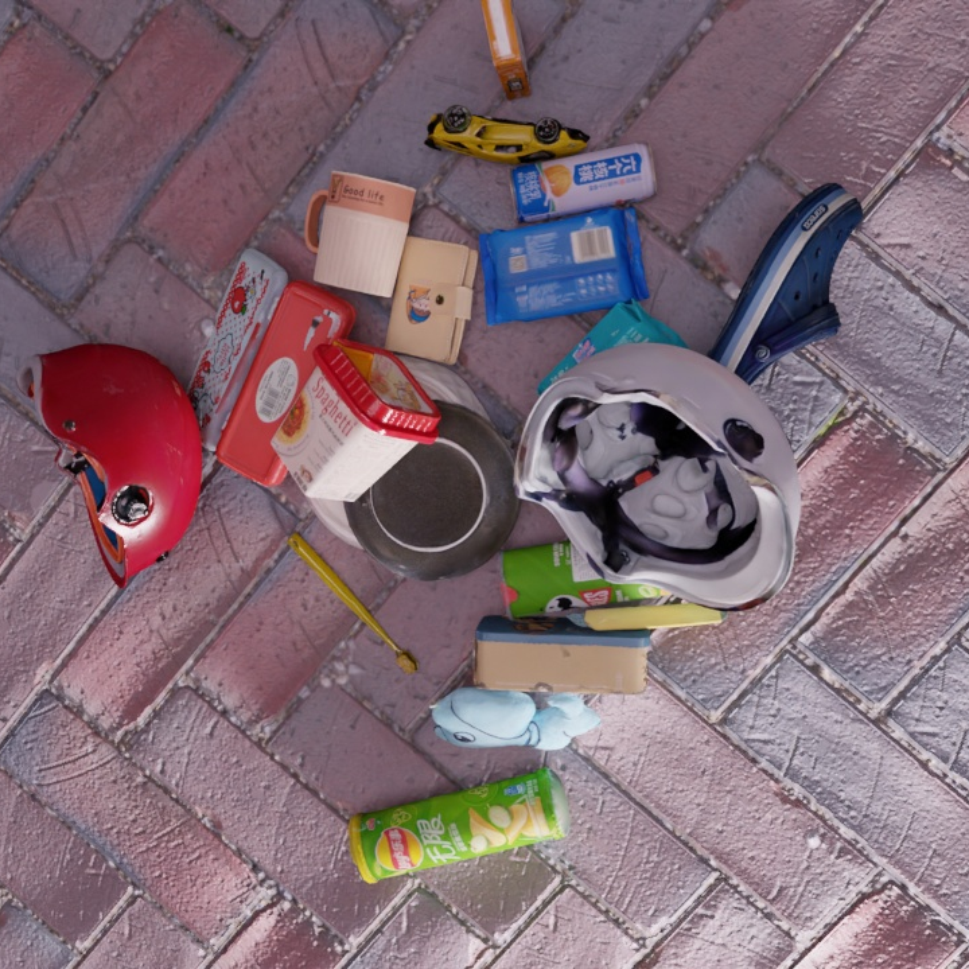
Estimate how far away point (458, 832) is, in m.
1.218
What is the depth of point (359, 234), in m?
1.159
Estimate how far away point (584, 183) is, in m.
1.141
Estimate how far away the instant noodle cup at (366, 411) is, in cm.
115.1
